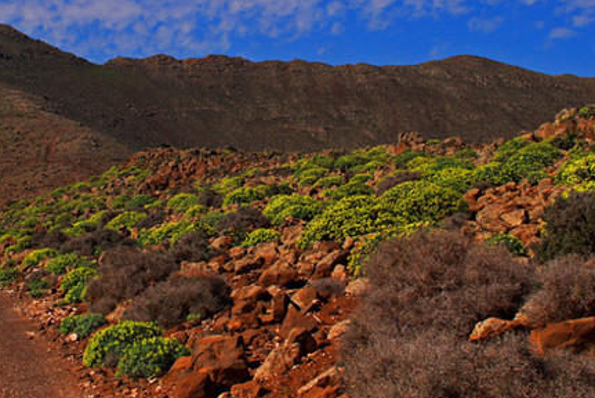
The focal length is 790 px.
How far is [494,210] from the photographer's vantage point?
11.1m

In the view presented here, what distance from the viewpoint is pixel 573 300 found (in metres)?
6.46

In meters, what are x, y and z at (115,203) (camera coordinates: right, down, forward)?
(-6.66, 0.20, 28.33)

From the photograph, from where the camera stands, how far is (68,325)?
11945 millimetres

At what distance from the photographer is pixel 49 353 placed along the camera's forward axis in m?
10.9

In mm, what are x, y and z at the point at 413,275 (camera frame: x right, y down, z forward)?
(1044, 689, 7541)

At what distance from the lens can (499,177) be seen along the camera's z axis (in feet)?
46.8

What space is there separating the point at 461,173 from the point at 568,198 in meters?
6.17

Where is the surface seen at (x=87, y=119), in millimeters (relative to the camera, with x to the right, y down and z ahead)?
(-18982, -7108, 69208)

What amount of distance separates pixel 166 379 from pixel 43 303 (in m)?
7.38

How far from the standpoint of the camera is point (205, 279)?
36.5 ft

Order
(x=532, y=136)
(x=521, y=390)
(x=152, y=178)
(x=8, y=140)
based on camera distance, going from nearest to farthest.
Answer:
(x=521, y=390) < (x=532, y=136) < (x=152, y=178) < (x=8, y=140)

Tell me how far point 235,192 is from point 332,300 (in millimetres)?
11830

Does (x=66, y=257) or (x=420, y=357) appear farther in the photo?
(x=66, y=257)

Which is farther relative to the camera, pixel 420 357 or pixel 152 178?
pixel 152 178

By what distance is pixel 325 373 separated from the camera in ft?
22.4

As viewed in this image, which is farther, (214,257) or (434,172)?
(434,172)

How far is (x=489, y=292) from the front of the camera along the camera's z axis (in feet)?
22.5

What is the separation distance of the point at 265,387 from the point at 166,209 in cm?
1636

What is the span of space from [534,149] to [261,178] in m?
9.14

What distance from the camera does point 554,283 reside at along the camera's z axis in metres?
6.52

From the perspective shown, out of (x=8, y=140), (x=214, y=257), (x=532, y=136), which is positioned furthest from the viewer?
(x=8, y=140)

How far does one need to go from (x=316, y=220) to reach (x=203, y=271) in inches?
77.0
